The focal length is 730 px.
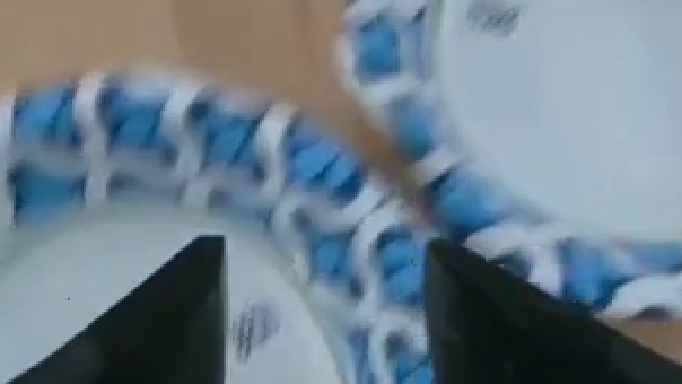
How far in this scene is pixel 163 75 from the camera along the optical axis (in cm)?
26.0

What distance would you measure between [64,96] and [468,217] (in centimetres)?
11.8

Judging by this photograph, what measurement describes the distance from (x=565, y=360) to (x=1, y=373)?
19.2 cm

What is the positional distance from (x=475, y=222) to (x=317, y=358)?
5.9 centimetres

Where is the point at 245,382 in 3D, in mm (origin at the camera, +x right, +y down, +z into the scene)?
(-29, 57, 221)

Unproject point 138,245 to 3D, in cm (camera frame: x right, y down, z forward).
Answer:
(-6.5, 1.7, 22.9)

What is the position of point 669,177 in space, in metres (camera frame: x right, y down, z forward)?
(0.103, -0.005, 0.246)

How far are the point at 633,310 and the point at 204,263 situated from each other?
140mm

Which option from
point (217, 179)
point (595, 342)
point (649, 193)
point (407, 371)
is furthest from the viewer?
point (649, 193)

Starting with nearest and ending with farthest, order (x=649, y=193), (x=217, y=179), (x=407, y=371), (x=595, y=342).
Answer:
(x=595, y=342) → (x=407, y=371) → (x=217, y=179) → (x=649, y=193)

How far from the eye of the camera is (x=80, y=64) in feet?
0.861

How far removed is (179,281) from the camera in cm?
8.9

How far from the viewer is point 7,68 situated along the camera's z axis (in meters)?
0.263

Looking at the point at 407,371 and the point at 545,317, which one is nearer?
the point at 545,317

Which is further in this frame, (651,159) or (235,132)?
(651,159)

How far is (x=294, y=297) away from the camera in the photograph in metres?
0.221

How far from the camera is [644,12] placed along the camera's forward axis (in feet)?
0.853

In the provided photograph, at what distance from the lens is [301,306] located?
220 mm

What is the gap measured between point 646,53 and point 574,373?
21.1 cm

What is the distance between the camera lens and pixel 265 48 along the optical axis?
262 millimetres

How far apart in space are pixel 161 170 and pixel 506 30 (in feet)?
0.422

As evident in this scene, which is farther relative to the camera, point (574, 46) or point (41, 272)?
point (574, 46)

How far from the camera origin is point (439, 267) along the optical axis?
0.102 metres
